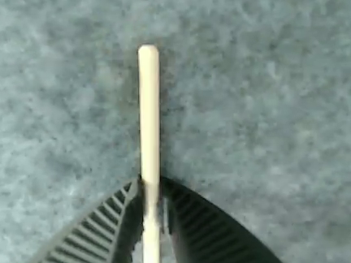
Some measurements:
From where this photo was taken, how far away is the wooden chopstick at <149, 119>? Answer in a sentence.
The range from the camera to the wooden chopstick at <149, 119> is 10.8 cm.
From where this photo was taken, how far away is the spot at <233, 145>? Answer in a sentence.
The range from the camera to the spot at <233, 145> is 11.5 cm.
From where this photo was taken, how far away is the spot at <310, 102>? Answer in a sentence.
The range from the camera to the spot at <310, 102> is 10.9 cm.
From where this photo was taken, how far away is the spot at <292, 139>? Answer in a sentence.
The range from the camera to the spot at <292, 139> is 11.4 cm.
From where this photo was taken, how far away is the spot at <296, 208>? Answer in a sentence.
The range from the camera to the spot at <296, 208> is 12.5 cm.
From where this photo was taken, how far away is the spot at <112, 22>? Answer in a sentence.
The range from the camera to the spot at <112, 22> is 9.9 cm.
